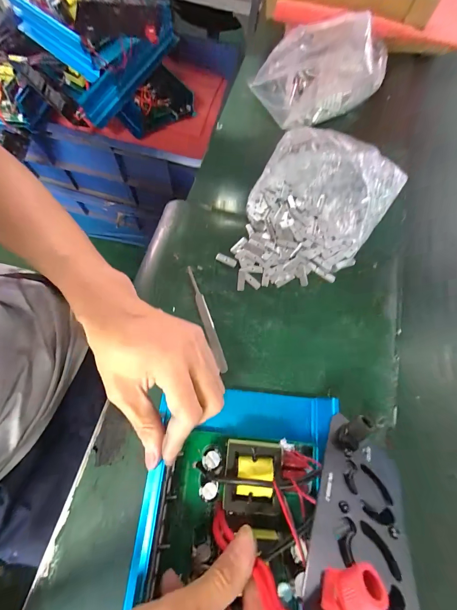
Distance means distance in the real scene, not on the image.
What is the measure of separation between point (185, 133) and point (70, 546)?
696 millimetres

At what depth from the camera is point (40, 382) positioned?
34.0 cm

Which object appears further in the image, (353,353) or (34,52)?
(34,52)

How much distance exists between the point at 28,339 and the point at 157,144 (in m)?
0.486

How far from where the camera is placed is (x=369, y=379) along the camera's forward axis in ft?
0.917

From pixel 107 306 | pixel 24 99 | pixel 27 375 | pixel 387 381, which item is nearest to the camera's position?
pixel 107 306

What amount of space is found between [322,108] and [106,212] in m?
0.678

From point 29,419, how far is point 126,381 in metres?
0.227

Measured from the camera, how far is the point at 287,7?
1.182 ft

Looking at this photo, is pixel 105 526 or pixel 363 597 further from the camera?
pixel 105 526

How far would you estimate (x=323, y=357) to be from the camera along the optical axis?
0.935ft

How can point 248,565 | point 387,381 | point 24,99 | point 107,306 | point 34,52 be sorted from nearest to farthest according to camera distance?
point 248,565
point 107,306
point 387,381
point 24,99
point 34,52

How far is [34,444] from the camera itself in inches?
13.31

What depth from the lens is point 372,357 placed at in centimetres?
28.8

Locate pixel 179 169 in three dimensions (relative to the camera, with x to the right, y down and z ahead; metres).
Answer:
(-0.106, -0.296, 0.590)

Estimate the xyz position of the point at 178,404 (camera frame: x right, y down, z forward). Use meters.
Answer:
(-0.035, 0.070, 0.188)

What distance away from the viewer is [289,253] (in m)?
0.324

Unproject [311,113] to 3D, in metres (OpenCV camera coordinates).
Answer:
(0.119, -0.273, 0.385)

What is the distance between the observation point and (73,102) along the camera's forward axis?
19.76 inches

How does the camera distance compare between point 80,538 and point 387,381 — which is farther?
point 387,381

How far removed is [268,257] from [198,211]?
10.7 cm

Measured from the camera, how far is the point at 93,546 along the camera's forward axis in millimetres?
225

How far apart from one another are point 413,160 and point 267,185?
0.928ft
